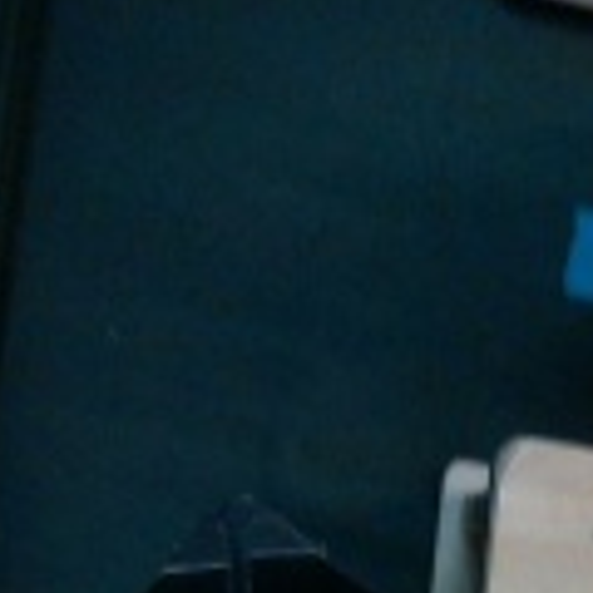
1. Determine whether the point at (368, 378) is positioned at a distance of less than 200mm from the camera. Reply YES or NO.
NO
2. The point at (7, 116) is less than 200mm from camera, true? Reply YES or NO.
NO
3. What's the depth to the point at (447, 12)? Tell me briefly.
Estimated at 315mm.
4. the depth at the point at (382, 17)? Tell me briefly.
Maybe 316mm.
